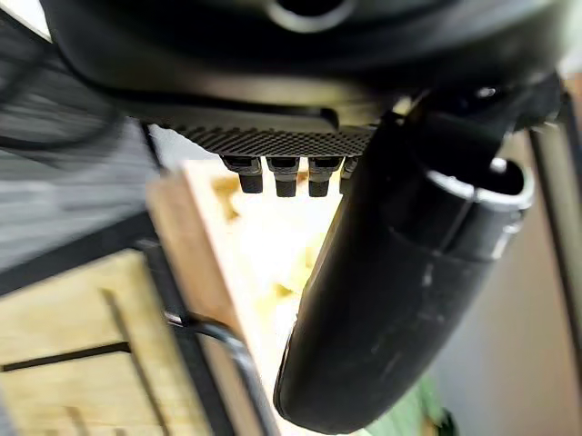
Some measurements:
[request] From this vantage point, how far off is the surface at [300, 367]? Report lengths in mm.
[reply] 77
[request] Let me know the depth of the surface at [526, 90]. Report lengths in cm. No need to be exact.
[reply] 5
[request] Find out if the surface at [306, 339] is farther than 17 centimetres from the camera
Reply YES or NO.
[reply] NO.
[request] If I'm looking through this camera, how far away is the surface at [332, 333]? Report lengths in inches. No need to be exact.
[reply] 3
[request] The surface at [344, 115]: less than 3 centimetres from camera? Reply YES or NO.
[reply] NO.
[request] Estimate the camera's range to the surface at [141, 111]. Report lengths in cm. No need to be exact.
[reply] 6
